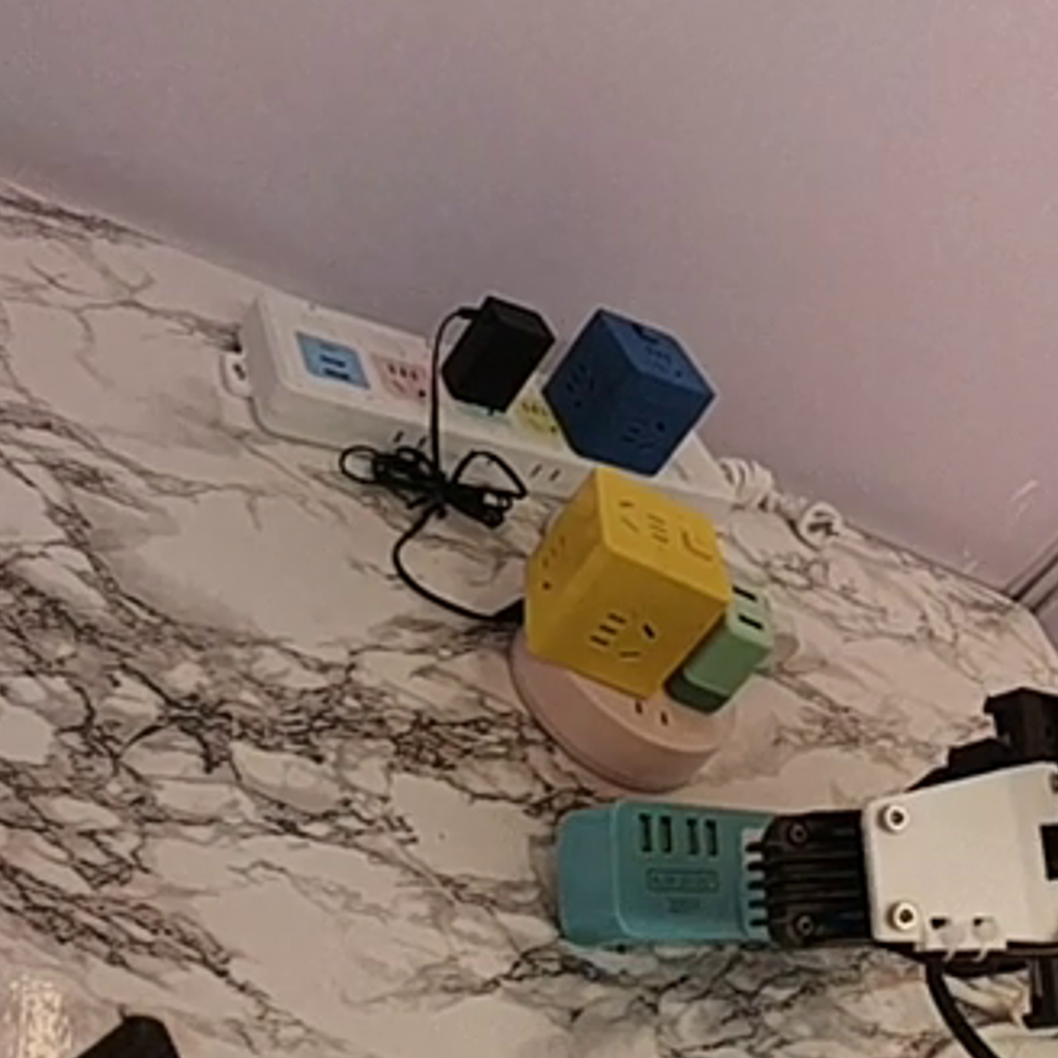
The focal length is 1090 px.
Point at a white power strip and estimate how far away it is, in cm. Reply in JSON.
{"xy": [314, 356], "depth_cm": 48.7}
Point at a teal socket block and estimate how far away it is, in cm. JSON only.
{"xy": [669, 875], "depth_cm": 34.7}
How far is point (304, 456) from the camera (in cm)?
47.8
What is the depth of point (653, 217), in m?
0.652
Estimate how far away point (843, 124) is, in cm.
64.5
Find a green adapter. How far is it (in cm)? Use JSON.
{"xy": [717, 649], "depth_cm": 44.0}
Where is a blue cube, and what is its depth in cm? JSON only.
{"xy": [627, 388], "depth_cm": 55.4}
